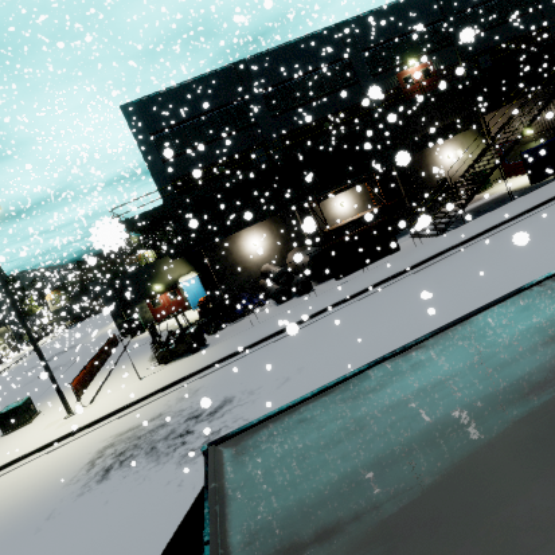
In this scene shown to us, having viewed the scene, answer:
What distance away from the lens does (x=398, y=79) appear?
3092cm

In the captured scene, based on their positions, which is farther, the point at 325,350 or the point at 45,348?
the point at 45,348

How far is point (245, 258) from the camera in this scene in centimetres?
2973

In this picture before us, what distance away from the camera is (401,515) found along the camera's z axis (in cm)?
189

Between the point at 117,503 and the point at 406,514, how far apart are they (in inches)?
441

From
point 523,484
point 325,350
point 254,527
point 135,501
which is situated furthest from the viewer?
point 325,350

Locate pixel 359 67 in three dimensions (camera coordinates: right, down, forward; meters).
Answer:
(5.76, -14.92, 30.11)

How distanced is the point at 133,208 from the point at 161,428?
7867 mm

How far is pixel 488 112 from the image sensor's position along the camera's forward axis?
32.4 metres

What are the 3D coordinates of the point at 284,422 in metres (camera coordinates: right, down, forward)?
(0.04, 1.02, 3.08)

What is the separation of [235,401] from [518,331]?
12.1 m

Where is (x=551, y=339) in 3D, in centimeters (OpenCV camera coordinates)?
(166, 37, 268)

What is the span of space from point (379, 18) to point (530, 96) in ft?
38.9

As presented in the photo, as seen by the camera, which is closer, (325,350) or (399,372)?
(399,372)

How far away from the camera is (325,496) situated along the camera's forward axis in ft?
7.18

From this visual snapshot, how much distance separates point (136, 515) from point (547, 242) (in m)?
16.0

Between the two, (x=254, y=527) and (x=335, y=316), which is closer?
(x=254, y=527)

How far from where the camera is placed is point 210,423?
13.2m

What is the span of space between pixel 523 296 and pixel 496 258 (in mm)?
14818

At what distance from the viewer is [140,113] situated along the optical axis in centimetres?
2760

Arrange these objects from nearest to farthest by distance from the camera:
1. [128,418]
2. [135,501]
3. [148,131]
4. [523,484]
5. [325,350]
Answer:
[523,484], [135,501], [325,350], [128,418], [148,131]

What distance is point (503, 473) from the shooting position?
1873 millimetres

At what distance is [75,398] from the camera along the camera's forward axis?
2254 cm
